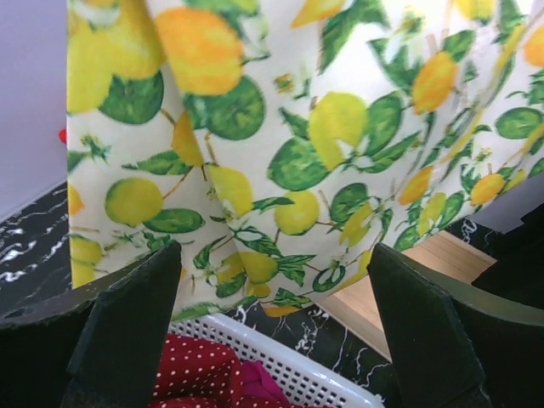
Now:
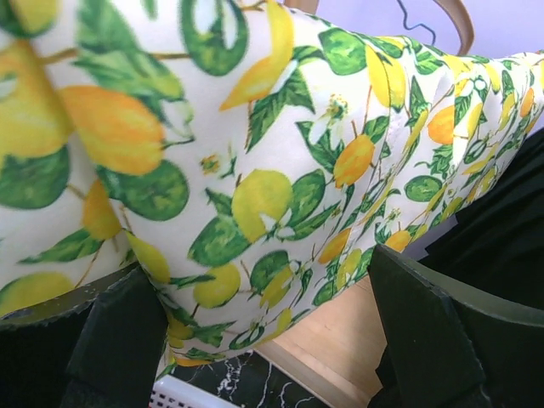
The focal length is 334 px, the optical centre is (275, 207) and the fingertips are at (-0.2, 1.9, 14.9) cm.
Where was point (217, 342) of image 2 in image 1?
[300, 279]
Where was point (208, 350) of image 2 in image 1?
[293, 290]
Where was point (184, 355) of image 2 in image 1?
[271, 303]
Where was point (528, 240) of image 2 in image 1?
out of view
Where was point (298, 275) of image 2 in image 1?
[378, 214]
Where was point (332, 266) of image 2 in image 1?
[414, 209]
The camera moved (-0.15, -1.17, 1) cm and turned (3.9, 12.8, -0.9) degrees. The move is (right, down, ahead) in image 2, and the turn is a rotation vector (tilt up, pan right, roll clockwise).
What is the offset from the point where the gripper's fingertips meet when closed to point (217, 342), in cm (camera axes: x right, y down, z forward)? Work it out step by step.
In image 1: (300, 279)
Lens distortion: small
Corrected for the turn = (300, 279) rotated by (-3.9, -12.8, 0.9) degrees = (223, 304)
Parallax in y = 304 - 342 = -38 px
Pixels from centre = 304 - 207 = 97 px
Depth = (focal length · move down - pixels from centre · move ahead) / parallax = (334 · (-1.17) - 97 · 1) / (-38) = (-390.78 - 97) / (-38) = -487.78 / (-38) = 12.8 cm
Right of the camera = (x - centre x) · depth / focal length = (217 - 275) · 12.8 / 334 = -2.2 cm
Down from the camera = (y - centre y) · depth / focal length = (342 - 207) · 12.8 / 334 = 5.2 cm
Offset = (right, down, depth) - fingertips = (-2.2, 5.2, 12.8) - (-0.2, 1.9, 14.9) = (-2.0, 3.3, -2.1) cm
Would the fingertips close on that exact spot? maybe
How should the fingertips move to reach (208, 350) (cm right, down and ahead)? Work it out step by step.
In image 1: (293, 290)
Lens distortion: small
Corrected for the turn = (293, 290) rotated by (-3.9, -12.8, 0.9) degrees = (216, 316)
Parallax in y = 316 - 350 = -34 px
Pixels from centre = 316 - 207 = 109 px
Depth = (focal length · move down - pixels from centre · move ahead) / parallax = (334 · (-1.17) - 109 · 1) / (-34) = (-390.78 - 109) / (-34) = -499.78 / (-34) = 14.7 cm
Right of the camera = (x - centre x) · depth / focal length = (208 - 275) · 14.7 / 334 = -2.9 cm
Down from the camera = (y - centre y) · depth / focal length = (350 - 207) · 14.7 / 334 = 6.3 cm
Offset = (right, down, depth) - fingertips = (-2.9, 6.3, 14.7) - (-0.2, 1.9, 14.9) = (-2.7, 4.4, -0.2) cm
Would the fingertips close on that exact spot? no
